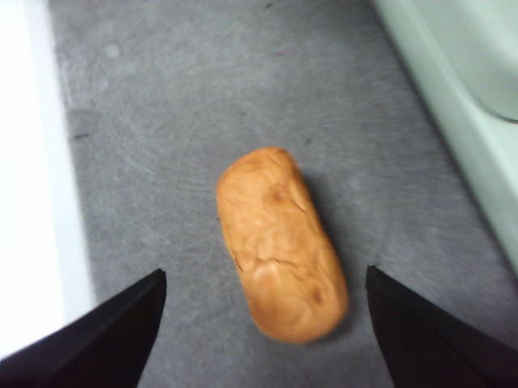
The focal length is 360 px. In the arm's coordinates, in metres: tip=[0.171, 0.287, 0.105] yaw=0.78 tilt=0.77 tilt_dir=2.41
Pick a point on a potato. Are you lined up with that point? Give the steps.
Potato: at (278, 243)
Going straight down, the gripper lands at: (271, 293)
Offset right in the picture ≈ 0.003 m
Offset up in the picture ≈ 0.020 m
Picture right, in the arm's axes = (cos(yaw), sin(yaw)) = (cos(0.78), sin(0.78)) = (0.711, 0.703)
Picture up, in the arm's axes = (-sin(yaw), cos(yaw)) = (-0.703, 0.711)
Move = offset right · picture right + offset up · picture up = 0.003 · (0.711, 0.703) + 0.020 · (-0.703, 0.711) = (-0.012, 0.016) m
Goal = tip + move = (0.171, 0.287) + (-0.012, 0.016) = (0.159, 0.303) m
Length of the move = √((-0.012)² + 0.016²) = 0.02000 m
Lined up (within 0.02 m)? 0.02000 ≥ 0.02, so no
